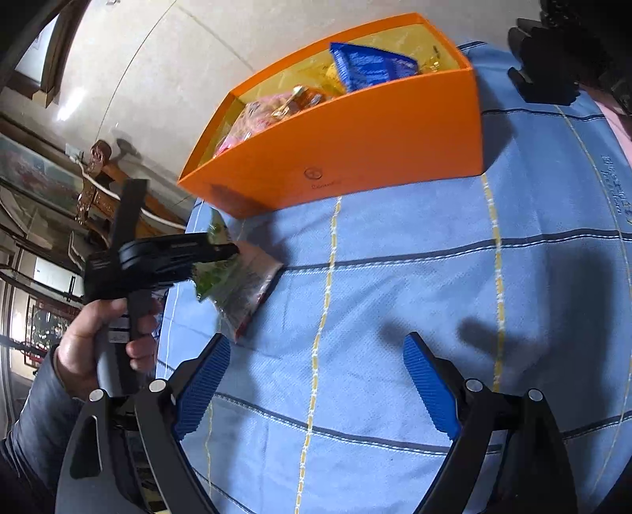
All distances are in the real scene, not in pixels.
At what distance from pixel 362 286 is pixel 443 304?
0.243 ft

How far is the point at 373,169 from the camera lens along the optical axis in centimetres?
20.9

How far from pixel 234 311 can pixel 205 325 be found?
0.081m

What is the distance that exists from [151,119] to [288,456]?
0.664 metres

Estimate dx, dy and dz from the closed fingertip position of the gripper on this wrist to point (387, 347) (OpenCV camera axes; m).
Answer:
(0.056, 0.027, 0.056)

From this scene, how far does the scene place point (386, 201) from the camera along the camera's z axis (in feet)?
0.748

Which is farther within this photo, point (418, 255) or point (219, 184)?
point (219, 184)

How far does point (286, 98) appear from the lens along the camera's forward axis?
210mm

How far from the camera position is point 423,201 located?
0.206 meters

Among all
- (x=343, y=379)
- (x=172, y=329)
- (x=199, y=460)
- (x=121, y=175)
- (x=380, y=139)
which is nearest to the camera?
(x=380, y=139)

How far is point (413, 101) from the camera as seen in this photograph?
0.129 meters

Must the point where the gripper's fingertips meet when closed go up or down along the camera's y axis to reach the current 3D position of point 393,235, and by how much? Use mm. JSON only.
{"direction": "up", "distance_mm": 67}

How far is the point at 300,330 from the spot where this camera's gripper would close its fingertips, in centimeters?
10.9

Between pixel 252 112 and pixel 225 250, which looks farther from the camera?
pixel 225 250

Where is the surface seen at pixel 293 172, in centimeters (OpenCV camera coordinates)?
(-2.4, -9.7, 22.9)

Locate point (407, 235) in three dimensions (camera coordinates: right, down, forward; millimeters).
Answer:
(81, -30, 206)

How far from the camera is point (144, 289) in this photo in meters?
0.183

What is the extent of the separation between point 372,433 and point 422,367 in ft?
0.380

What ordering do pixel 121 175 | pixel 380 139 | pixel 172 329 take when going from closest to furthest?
pixel 380 139 < pixel 172 329 < pixel 121 175

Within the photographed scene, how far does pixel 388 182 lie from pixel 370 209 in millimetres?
34

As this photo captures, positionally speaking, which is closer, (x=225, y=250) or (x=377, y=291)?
(x=377, y=291)

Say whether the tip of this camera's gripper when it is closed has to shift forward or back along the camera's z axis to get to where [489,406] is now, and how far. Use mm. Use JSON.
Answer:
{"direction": "back", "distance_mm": 71}

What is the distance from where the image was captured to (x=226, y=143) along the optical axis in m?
0.221

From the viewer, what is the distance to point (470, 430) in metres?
0.051

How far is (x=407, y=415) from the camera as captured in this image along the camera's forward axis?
0.515ft

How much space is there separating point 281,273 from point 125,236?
0.170m

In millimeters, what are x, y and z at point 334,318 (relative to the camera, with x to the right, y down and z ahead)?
(16, 45, 219)
